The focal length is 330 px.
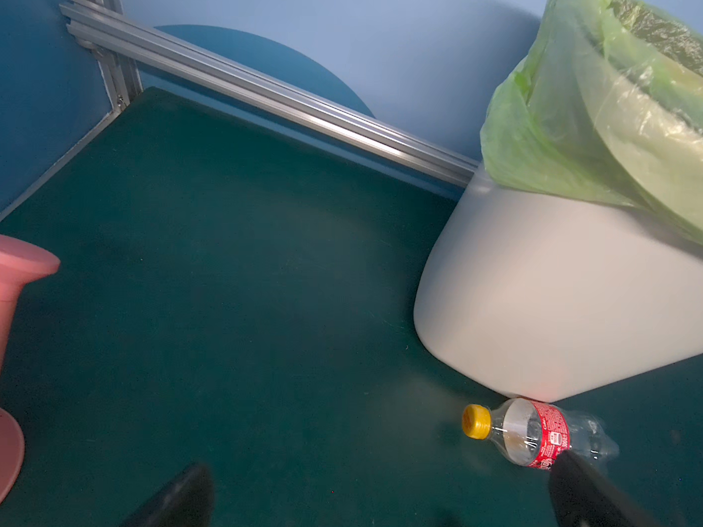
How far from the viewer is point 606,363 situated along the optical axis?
10.21 inches

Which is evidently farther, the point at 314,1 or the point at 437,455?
the point at 314,1

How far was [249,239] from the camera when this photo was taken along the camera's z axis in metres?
0.403

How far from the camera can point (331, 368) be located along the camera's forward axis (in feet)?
1.134

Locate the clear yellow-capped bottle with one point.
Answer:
(540, 435)

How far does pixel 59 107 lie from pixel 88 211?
5.98 inches

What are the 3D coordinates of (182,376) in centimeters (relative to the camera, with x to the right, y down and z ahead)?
(-15.0, 9.5, 30.9)

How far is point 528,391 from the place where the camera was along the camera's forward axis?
32.9 centimetres

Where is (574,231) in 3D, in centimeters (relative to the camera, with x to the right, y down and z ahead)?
(13.5, -1.8, 19.2)

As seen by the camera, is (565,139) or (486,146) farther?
(486,146)

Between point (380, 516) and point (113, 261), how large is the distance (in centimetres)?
34.0

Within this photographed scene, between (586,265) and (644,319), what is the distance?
60 mm

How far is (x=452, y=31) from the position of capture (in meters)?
0.386

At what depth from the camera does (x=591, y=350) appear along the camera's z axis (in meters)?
0.255

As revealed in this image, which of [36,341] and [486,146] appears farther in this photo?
[36,341]

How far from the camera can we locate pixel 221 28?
43.5 centimetres

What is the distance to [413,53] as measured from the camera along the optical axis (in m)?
0.412

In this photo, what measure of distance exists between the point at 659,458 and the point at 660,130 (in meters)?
0.457
